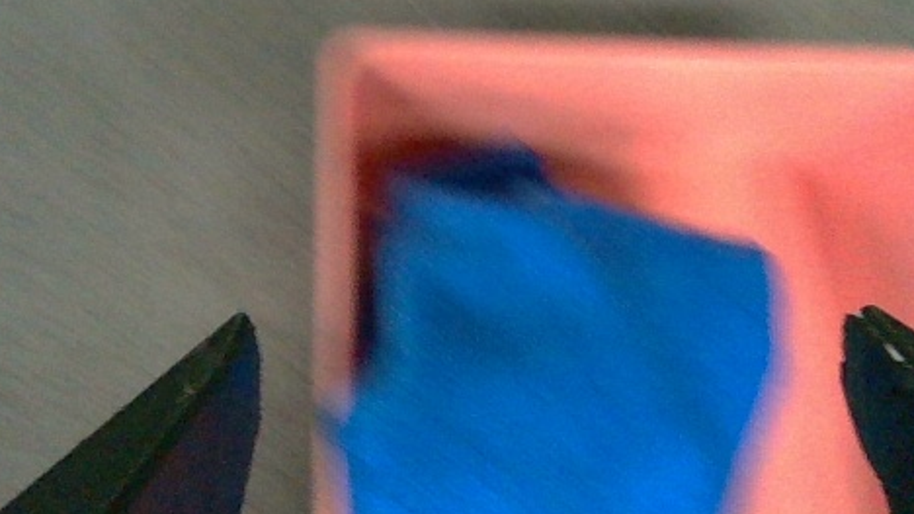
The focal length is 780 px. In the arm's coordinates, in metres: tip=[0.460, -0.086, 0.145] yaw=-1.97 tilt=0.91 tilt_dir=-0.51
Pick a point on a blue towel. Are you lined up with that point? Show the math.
Blue towel: pixel (569, 403)
Spot straight below the gripper: (426, 407)
Error right in the image ≈ 0.046 m
Error up in the image ≈ 0.003 m
Image right, in the arm's axes = (cos(yaw), sin(yaw)) = (cos(-1.97), sin(-1.97)) = (-0.389, -0.921)
Image up, in the arm's axes = (-sin(yaw), cos(yaw)) = (0.921, -0.389)
Move = error right · image right + error up · image up = 0.046 · (-0.389, -0.921) + 0.003 · (0.921, -0.389) = (-0.015, -0.044) m
Target = tip + move = (0.460, -0.086) + (-0.015, -0.044) = (0.445, -0.130) m
Length of the move = √((-0.015)² + (-0.044)²) = 0.046 m
Lined up (within 0.02 m)? 0.046 ≥ 0.02, so no
